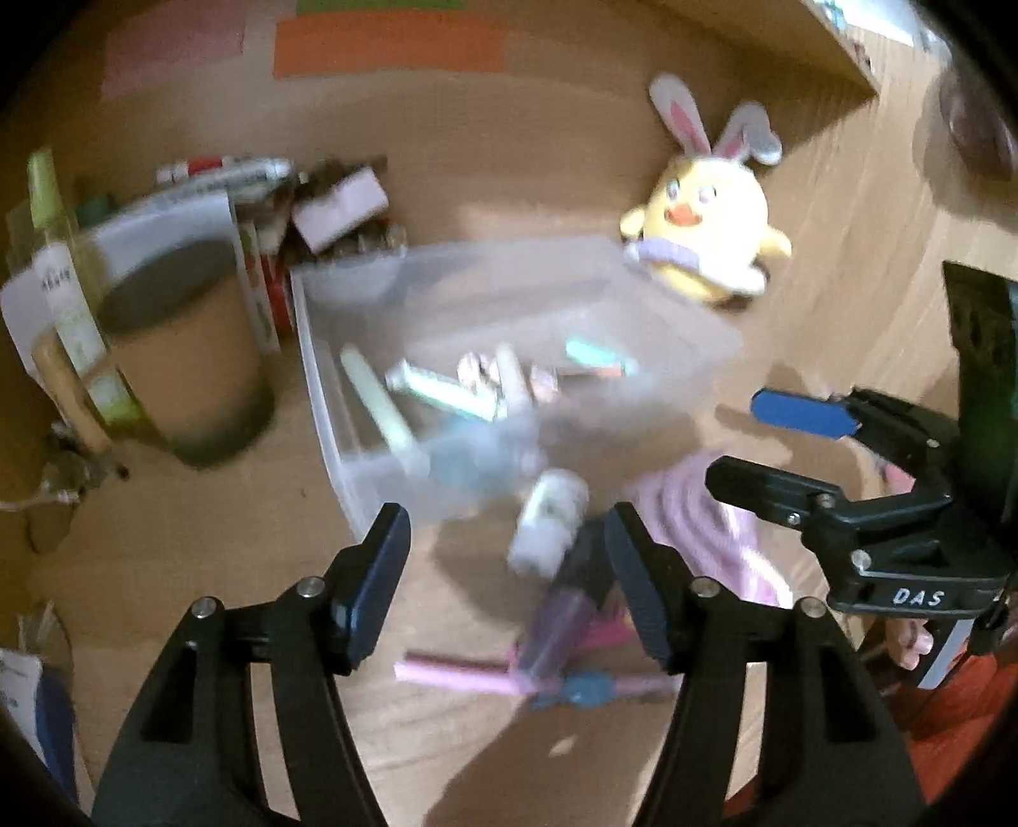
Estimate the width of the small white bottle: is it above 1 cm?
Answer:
yes
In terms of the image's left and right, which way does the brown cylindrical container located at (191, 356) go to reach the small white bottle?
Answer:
right
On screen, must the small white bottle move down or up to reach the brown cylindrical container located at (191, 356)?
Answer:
up
